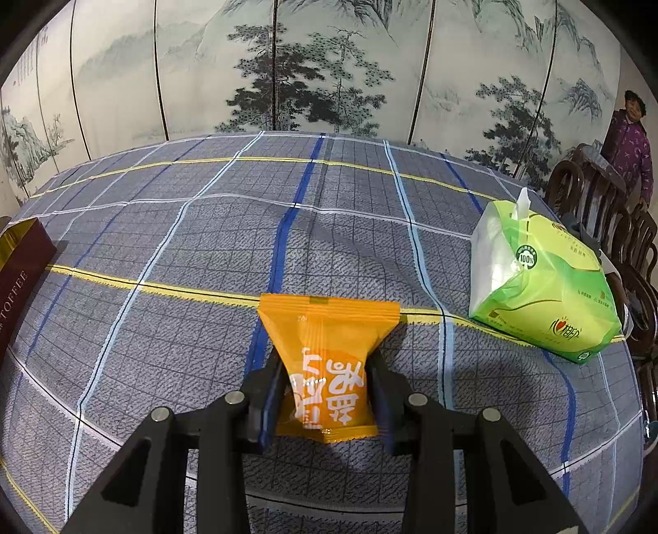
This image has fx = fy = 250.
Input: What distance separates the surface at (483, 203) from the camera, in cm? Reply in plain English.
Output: The surface at (483, 203) appears at a camera distance of 26.3 centimetres.
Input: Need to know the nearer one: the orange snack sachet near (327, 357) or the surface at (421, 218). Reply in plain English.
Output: The orange snack sachet near (327, 357) and the surface at (421, 218) differ in depth, and the closer of them is the orange snack sachet near (327, 357).
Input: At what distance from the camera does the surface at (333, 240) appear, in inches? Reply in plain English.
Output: In camera coordinates, the surface at (333, 240) has a depth of 7.2 inches.
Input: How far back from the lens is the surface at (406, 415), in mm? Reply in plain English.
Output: In camera coordinates, the surface at (406, 415) has a depth of 71 millimetres.
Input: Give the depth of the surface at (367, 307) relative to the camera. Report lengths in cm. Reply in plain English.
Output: Looking through the camera, the surface at (367, 307) is about 11.8 centimetres away.
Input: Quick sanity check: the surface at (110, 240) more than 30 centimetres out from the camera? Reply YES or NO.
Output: NO
